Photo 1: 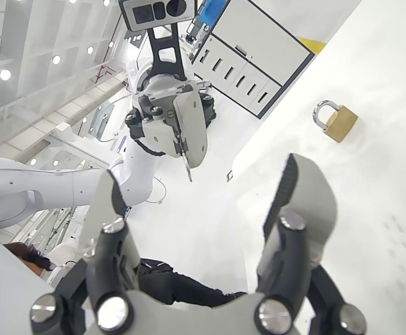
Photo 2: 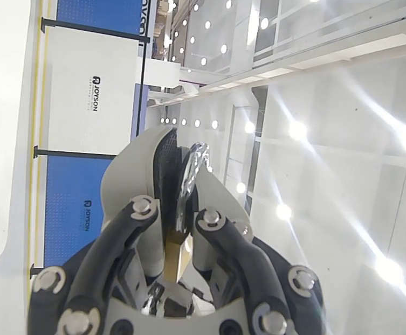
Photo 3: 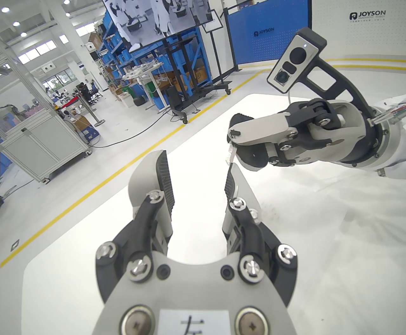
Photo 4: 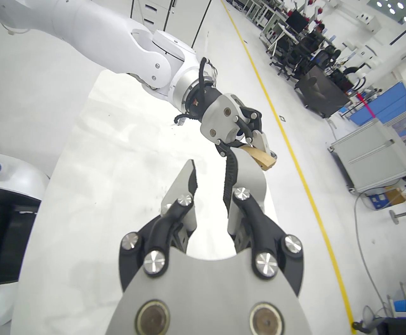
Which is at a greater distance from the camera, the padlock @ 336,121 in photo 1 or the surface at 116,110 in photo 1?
the surface at 116,110 in photo 1
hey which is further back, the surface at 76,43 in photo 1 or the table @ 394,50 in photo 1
the surface at 76,43 in photo 1
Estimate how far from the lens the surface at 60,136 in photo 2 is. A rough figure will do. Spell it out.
two hundred seventy-nine centimetres
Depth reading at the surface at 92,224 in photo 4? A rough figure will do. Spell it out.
twenty-nine centimetres
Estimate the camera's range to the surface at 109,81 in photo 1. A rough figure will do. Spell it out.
five hundred seventy-five centimetres
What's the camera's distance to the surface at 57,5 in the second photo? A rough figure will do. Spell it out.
two hundred forty-three centimetres
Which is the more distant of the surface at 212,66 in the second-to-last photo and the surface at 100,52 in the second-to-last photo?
the surface at 100,52 in the second-to-last photo
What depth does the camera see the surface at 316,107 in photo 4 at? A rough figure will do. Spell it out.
three hundred twenty-six centimetres
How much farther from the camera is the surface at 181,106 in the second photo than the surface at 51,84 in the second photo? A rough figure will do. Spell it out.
nine hundred ninety-seven centimetres
